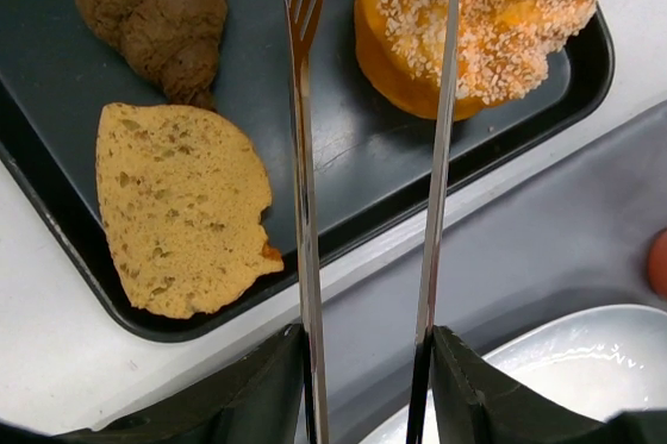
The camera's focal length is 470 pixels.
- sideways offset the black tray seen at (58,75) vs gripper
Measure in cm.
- 17.1 cm left, more or less.
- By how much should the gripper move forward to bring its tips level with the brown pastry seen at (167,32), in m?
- Around 0.156 m to go.
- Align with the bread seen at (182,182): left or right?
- Hmm, left.
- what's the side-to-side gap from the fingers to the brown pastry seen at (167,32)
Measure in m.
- 0.099 m left, approximately.
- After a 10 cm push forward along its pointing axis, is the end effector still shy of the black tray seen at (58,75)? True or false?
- true
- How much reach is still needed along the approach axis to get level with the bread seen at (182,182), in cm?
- The bread seen at (182,182) is 11.0 cm ahead.
